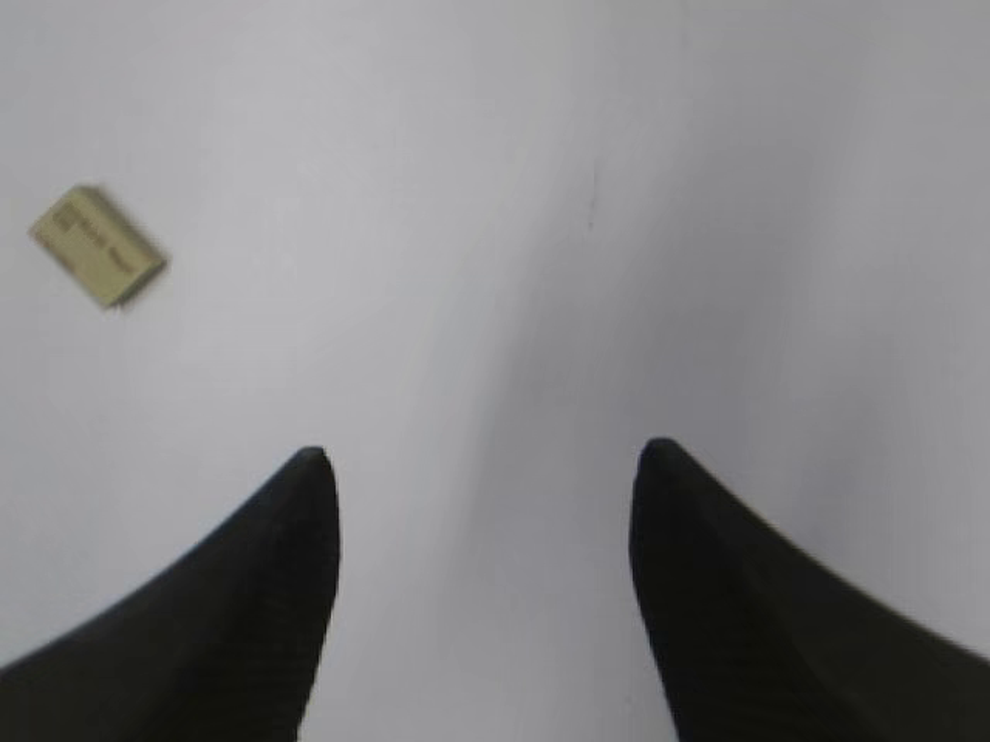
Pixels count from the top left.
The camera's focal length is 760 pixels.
1. I'm wondering whether the eraser is less wide than 1.2 centimetres. True or false?
False.
